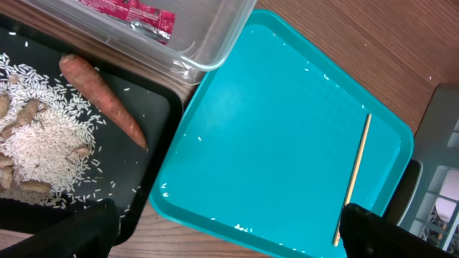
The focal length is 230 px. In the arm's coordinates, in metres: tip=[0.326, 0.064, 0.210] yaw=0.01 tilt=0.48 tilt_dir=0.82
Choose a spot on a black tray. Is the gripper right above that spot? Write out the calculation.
Black tray: at (131, 165)
Where the gripper would land: (173, 138)
Offset right in the image ≈ -0.049 m
Offset up in the image ≈ -0.034 m
Image right, in the arm's axes = (cos(yaw), sin(yaw)) = (cos(0.01), sin(0.01)) = (1.000, 0.010)
Image up, in the arm's axes = (-sin(yaw), cos(yaw)) = (-0.010, 1.000)
Move = offset right × image right + offset up × image up = -0.049 × (1.000, 0.010) + (-0.034) × (-0.010, 1.000) = (-0.049, -0.034) m
Target = tip + move = (0.326, 0.064) + (-0.049, -0.034) = (0.277, 0.030) m
Distance to move = √((-0.049)² + (-0.034)²) = 0.060 m
Lined up (within 0.02 m)? 0.060 ≥ 0.02, so no
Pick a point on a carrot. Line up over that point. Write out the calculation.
Carrot: at (80, 74)
Where the gripper would land: (173, 138)
Offset right in the image ≈ -0.092 m
Offset up in the image ≈ 0.071 m
Image right, in the arm's axes = (cos(yaw), sin(yaw)) = (cos(0.01), sin(0.01)) = (1.000, 0.010)
Image up, in the arm's axes = (-sin(yaw), cos(yaw)) = (-0.010, 1.000)
Move = offset right × image right + offset up × image up = -0.092 × (1.000, 0.010) + 0.071 × (-0.010, 1.000) = (-0.093, 0.070) m
Target = tip + move = (0.326, 0.064) + (-0.093, 0.070) = (0.233, 0.134) m
Distance to move = √((-0.093)² + 0.070²) = 0.116 m
Lined up to begin with (within 0.02 m)? 0.116 ≥ 0.02, so no
